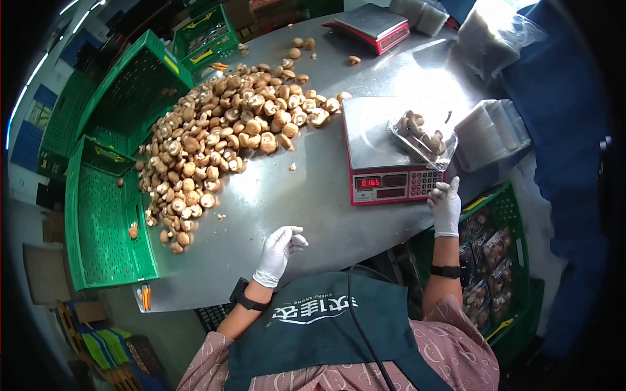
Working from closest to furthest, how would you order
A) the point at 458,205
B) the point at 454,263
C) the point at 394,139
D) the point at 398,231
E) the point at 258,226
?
the point at 454,263 < the point at 458,205 < the point at 394,139 < the point at 398,231 < the point at 258,226

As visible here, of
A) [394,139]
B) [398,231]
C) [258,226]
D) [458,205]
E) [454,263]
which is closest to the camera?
[454,263]

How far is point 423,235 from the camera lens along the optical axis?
0.66 meters

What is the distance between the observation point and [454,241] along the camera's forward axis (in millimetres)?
358

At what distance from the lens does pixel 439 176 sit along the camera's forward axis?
1.641ft

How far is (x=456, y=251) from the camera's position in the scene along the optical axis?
0.35 metres

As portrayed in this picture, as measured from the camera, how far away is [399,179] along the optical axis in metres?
0.51

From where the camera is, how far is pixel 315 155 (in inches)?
24.53

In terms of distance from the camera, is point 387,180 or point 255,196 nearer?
point 387,180

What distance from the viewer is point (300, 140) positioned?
641 millimetres

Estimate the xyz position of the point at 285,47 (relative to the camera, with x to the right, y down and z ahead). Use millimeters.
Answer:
(-109, -655, 758)

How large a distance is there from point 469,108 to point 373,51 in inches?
18.92

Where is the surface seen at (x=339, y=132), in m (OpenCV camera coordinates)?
(0.095, -0.179, 0.622)

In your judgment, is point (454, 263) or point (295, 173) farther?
point (295, 173)

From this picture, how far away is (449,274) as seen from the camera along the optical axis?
0.33 metres

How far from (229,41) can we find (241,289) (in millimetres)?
1072

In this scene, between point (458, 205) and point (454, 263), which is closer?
point (454, 263)

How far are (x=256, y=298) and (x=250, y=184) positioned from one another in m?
0.37

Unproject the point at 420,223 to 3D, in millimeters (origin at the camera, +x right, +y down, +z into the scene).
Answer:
(344, 109, 546)

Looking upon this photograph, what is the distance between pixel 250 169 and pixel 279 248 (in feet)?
1.07

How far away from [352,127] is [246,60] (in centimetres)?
65.7

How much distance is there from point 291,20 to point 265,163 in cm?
195.5

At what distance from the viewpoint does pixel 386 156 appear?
490 millimetres
